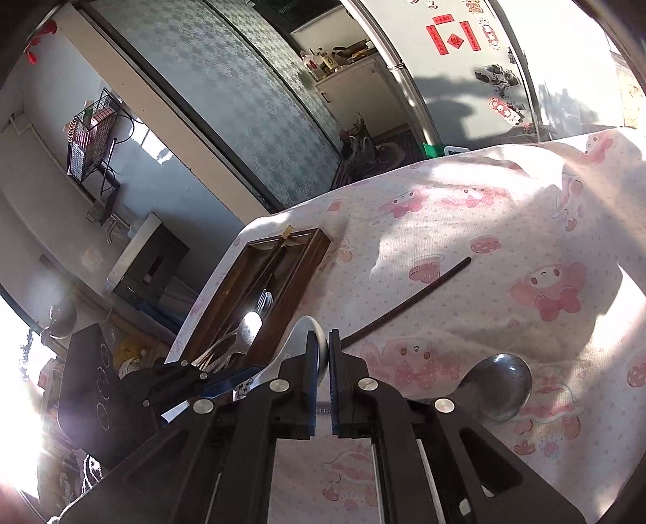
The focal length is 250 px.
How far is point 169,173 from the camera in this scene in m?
0.67

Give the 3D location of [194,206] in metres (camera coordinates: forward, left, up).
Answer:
(0.784, 0.457, 0.235)

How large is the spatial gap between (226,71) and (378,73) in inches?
44.27

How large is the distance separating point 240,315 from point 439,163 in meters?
0.34

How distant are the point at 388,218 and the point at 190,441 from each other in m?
0.29

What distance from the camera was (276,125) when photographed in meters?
1.14

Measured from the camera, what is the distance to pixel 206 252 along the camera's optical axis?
101.0 cm

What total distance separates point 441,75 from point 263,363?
791 mm

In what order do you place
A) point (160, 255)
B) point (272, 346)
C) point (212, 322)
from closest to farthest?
point (272, 346)
point (212, 322)
point (160, 255)

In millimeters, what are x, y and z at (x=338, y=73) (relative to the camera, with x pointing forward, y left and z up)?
(1451, -125, 1527)

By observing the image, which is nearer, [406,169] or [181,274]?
[406,169]

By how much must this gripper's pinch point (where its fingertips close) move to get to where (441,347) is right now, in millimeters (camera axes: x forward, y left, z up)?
(31, -86, -19)

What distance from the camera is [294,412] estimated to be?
0.07 m

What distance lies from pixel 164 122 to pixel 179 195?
0.28m

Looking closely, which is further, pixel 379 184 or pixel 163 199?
pixel 163 199

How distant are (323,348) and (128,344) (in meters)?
1.44

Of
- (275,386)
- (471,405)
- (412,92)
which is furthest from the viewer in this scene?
(412,92)

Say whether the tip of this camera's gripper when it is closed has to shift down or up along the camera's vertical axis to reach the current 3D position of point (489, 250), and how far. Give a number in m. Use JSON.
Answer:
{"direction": "up", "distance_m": 0.055}

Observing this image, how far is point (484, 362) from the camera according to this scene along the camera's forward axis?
12.6 centimetres

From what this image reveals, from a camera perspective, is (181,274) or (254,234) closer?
(254,234)

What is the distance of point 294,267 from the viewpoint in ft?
0.94

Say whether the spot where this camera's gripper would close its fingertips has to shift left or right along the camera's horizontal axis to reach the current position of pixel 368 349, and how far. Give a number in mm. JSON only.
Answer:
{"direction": "right", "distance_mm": 37}

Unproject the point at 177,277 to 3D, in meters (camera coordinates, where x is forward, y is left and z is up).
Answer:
(1.202, 0.795, -0.031)

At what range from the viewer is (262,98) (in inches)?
42.64

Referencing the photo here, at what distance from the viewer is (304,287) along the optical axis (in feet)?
0.95

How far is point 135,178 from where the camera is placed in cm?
71.1

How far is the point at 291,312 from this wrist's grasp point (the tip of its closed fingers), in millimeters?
151
